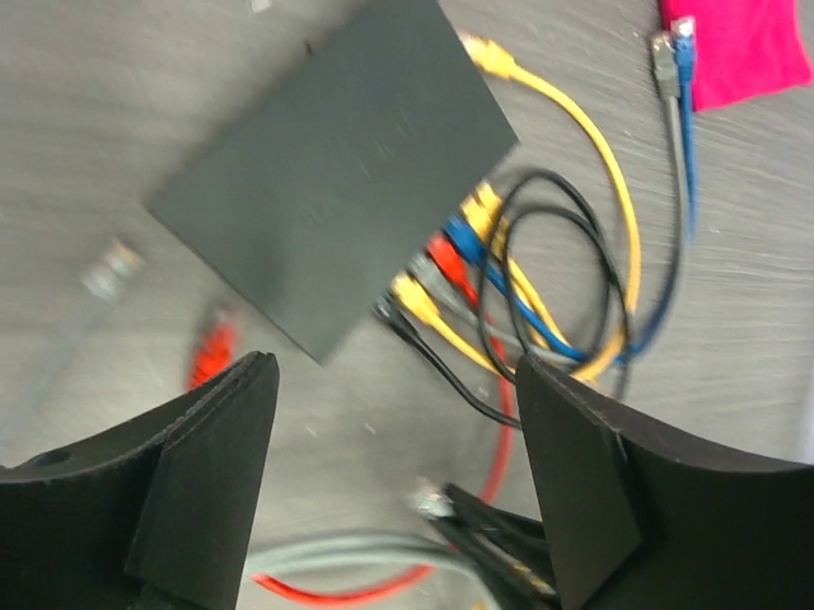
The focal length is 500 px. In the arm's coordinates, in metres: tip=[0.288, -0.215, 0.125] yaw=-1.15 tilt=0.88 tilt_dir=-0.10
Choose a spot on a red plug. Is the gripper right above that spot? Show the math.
Red plug: at (441, 253)
Going straight down, the gripper lands at: (298, 324)
Error right in the image ≈ 0.082 m
Error up in the image ≈ 0.030 m
Image right, in the arm's axes = (cos(yaw), sin(yaw)) = (cos(-1.15), sin(-1.15)) = (0.408, -0.913)
Image up, in the arm's axes = (-sin(yaw), cos(yaw)) = (0.913, 0.408)
Move = error right · image right + error up · image up = 0.082 · (0.408, -0.913) + 0.030 · (0.913, 0.408) = (0.061, -0.063) m
Target = tip + move = (0.288, -0.215) + (0.061, -0.063) = (0.349, -0.278) m
Distance to move = √(0.061² + (-0.063)²) = 0.088 m
Lined up (within 0.02 m)? 0.088 ≥ 0.02, so no
